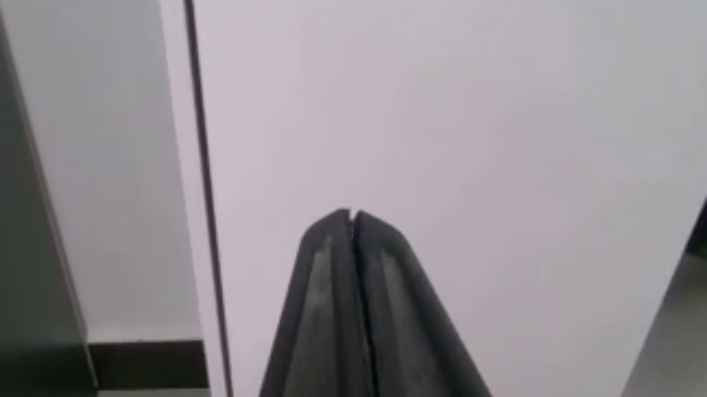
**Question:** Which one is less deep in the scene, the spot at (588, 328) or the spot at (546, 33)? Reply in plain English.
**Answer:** the spot at (546, 33)

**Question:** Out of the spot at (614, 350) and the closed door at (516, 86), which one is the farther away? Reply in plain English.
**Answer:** The farther one is the spot at (614, 350).

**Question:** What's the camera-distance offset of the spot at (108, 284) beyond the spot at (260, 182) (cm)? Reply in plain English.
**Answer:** Something like 34.6 cm.

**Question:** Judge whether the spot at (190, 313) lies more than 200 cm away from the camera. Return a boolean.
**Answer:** false

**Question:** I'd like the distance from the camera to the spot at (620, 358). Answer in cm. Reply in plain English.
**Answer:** The depth is 41.3 cm.

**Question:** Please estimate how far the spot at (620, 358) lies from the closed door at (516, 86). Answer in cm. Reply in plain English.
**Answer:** 18.8 cm

